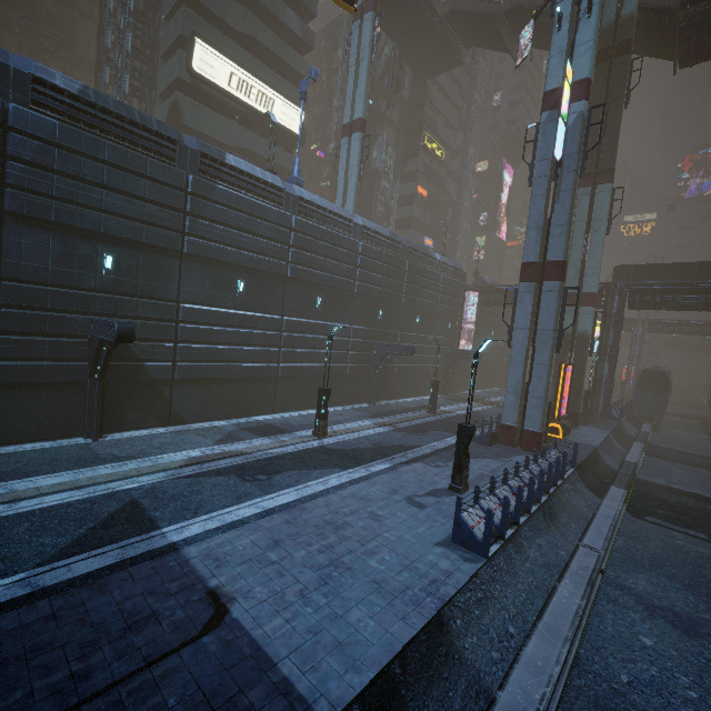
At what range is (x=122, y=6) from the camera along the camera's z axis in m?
27.3

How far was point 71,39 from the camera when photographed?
40.9 metres

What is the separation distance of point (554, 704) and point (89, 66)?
65.7 m

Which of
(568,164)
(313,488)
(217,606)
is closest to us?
(217,606)

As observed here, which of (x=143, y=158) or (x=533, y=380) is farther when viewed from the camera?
(x=533, y=380)

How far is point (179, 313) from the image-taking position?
16.9m

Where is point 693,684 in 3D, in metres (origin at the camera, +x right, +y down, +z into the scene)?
(6.95, 6.77, 7.30)

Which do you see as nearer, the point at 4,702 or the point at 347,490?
the point at 4,702

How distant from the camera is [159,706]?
4.89 m

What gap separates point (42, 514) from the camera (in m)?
9.00

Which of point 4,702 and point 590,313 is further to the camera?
point 590,313

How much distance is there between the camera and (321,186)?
48562mm

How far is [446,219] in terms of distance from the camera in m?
53.5

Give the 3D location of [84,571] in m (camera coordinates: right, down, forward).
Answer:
(-5.50, 4.39, 7.23)

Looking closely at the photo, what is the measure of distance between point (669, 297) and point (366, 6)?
110 feet

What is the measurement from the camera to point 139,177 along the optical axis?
1513 centimetres

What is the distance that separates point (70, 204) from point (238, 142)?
2037cm

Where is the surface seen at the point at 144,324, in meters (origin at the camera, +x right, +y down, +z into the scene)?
(-9.33, -1.35, 15.76)

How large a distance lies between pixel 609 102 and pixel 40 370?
3801 centimetres

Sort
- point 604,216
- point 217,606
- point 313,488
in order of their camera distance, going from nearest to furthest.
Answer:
point 217,606 < point 313,488 < point 604,216

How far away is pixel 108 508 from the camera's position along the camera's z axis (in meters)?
9.60

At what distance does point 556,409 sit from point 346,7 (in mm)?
25468

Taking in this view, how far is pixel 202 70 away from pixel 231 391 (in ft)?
82.3
